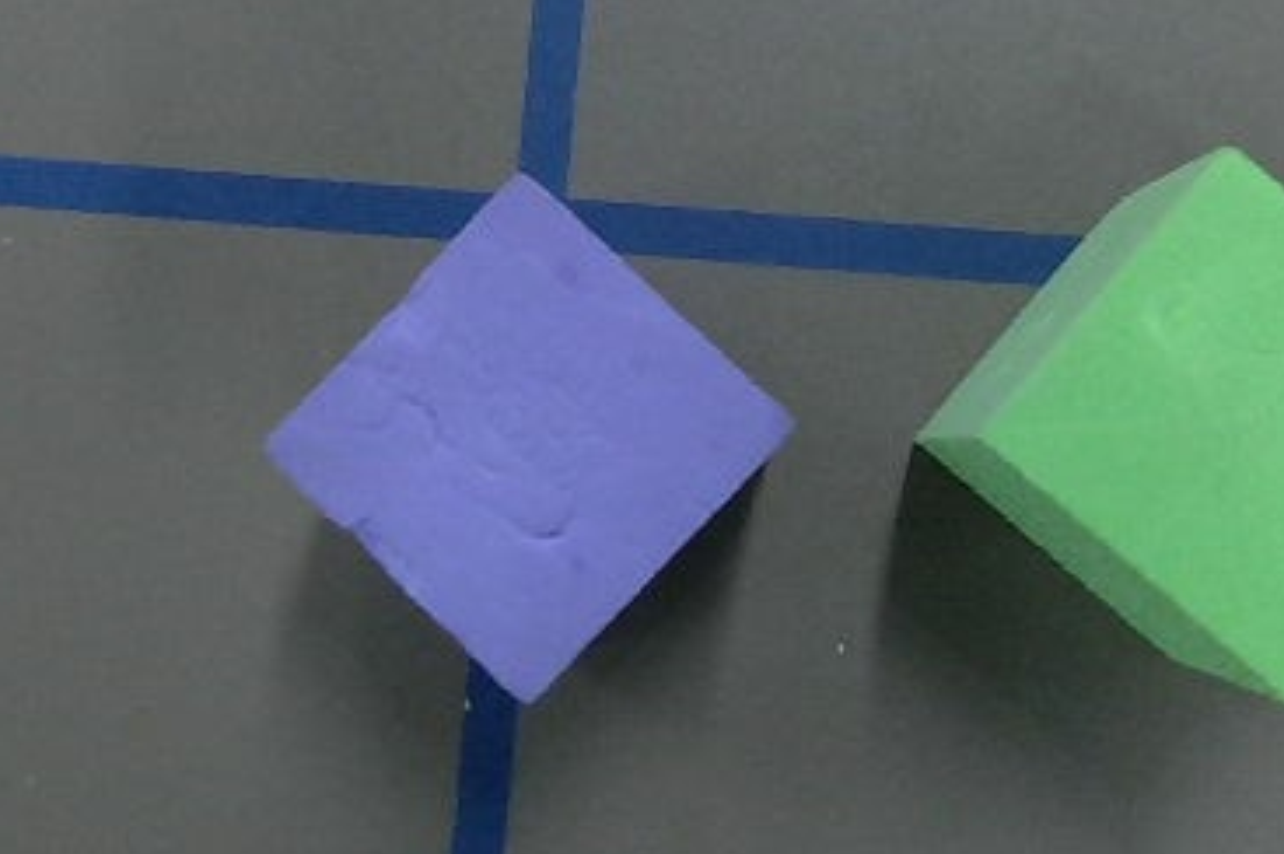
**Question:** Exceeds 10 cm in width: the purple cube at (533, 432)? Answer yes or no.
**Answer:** No.

